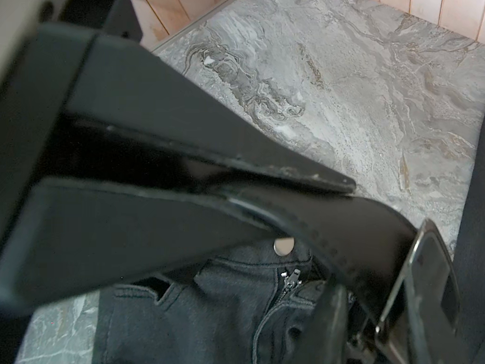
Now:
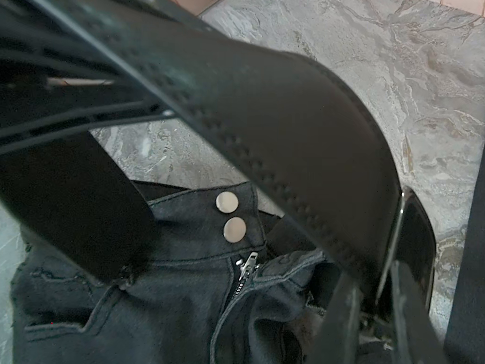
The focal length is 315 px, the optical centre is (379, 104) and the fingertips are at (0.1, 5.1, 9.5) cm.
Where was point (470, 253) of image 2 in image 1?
[458, 267]
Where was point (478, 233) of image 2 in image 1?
[466, 249]
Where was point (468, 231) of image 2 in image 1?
[457, 247]
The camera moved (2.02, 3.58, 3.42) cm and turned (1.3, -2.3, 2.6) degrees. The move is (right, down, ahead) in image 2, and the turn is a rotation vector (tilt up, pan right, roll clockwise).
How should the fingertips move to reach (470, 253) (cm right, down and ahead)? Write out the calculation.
In image 1: (458, 267)
Lens distortion: small, but non-square pixels can throw off triangulation
Depth by eye ≈ 31.0 cm
Right of the camera ≈ 9.0 cm
Down from the camera ≈ 13.7 cm
Offset = (right, down, depth) − fingertips = (9.0, 13.7, 31.0) − (0.1, 5.1, 9.5) = (8.9, 8.6, 21.5) cm
Between the fingers? no
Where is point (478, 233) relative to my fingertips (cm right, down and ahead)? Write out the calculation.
In image 1: (466, 249)
Lens distortion: small, but non-square pixels can throw off triangulation
Depth by eye ≈ 32.0 cm
Right of the camera ≈ 10.1 cm
Down from the camera ≈ 12.2 cm
Offset = (right, down, depth) − fingertips = (10.1, 12.2, 32.0) − (0.1, 5.1, 9.5) = (10.0, 7.1, 22.5) cm
Between the fingers? no
